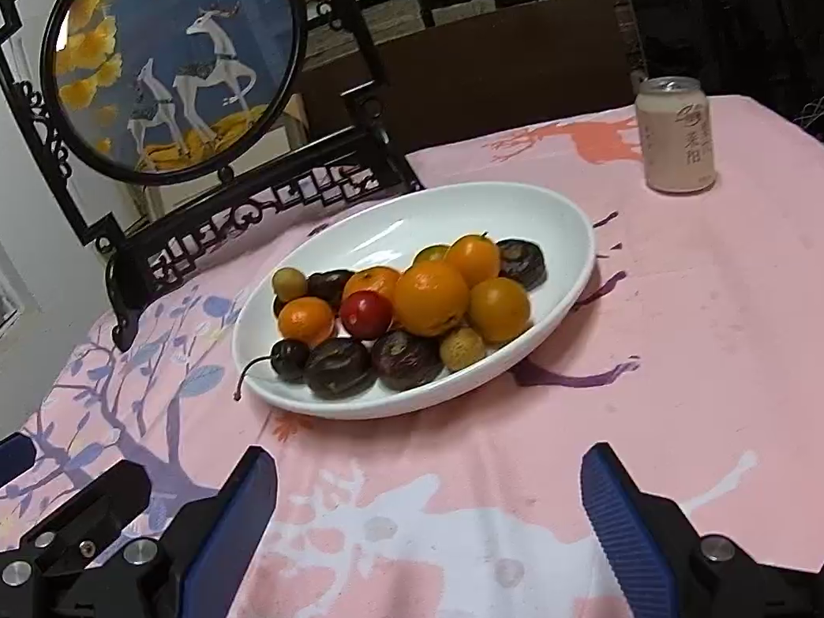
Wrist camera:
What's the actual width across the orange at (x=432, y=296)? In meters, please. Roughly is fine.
Approximately 0.04 m
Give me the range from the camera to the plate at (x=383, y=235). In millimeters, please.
Approximately 418 mm
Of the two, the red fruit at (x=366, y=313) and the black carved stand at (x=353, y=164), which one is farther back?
The black carved stand
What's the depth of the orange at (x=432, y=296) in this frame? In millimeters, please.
Approximately 249 mm
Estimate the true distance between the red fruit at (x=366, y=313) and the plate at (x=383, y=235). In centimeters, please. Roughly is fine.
Approximately 16 cm
